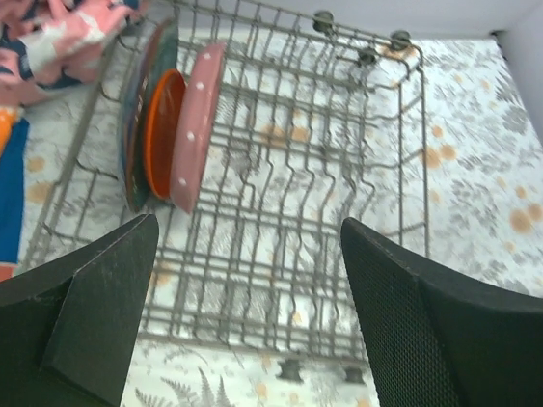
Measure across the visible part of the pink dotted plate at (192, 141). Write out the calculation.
True size ≈ 16.7 cm
Edges: (179, 208), (210, 46)
Apparent size = √((210 − 179)² + (208 − 46)²) = 165 px
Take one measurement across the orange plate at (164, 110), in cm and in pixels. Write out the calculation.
True size ≈ 13.5 cm
Edges: (152, 190), (170, 68)
Apparent size = √((170 − 152)² + (190 − 68)²) = 123 px
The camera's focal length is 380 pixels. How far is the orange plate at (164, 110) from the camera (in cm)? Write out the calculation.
Depth = focal length × true size ÷ apparent size = 380 × 13.5 ÷ 123 = 41.7 cm
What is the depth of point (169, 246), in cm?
47.7
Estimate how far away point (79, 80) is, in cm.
50.4
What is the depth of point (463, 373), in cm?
6.4
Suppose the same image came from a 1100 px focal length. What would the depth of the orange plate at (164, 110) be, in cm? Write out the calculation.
Depth = focal length × true size ÷ apparent size = 1100 × 13.5 ÷ 123 = 120.7 cm
